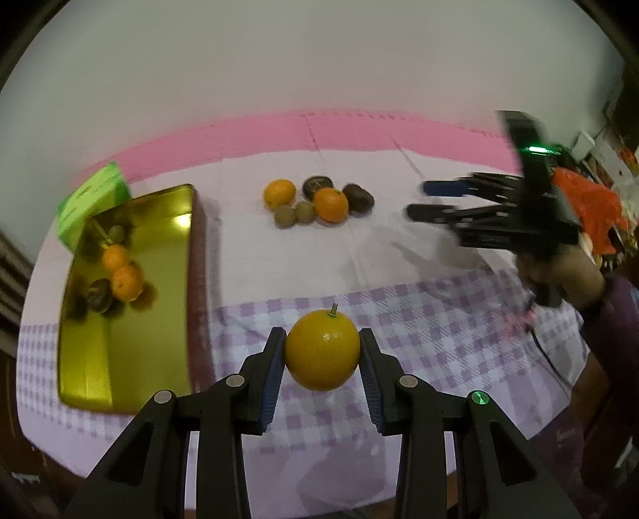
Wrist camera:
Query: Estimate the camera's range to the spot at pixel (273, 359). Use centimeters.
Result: Its depth is about 9.0 cm.
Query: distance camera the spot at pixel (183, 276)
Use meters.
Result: That's 0.238 m.
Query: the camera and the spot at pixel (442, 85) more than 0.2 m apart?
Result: Yep
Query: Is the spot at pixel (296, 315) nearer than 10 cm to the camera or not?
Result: Nope
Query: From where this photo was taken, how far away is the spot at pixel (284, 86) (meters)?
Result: Maybe 0.374 m.
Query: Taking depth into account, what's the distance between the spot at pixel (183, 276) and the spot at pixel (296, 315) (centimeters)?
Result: That's roughly 13.3 cm.
